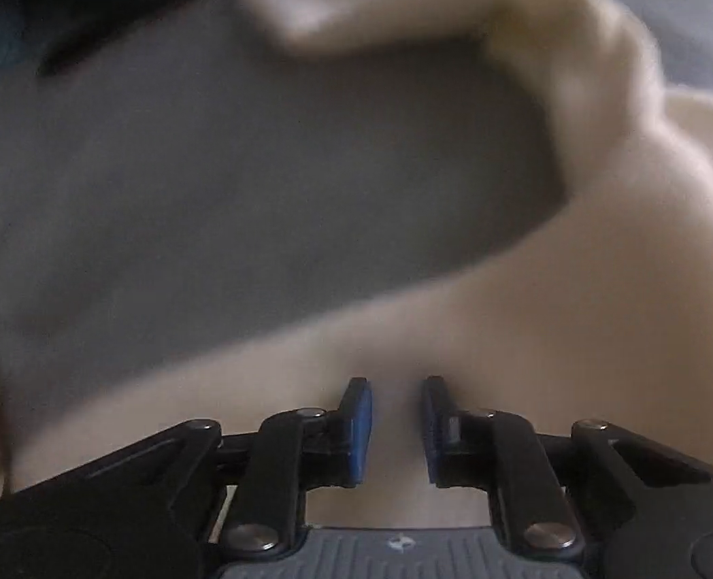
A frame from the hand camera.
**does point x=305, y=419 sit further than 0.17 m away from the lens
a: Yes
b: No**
b

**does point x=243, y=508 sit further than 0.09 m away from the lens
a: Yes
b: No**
b

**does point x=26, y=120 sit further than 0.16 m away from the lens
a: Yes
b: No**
a

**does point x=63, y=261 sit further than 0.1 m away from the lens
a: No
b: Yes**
b

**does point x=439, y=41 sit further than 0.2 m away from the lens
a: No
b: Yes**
b

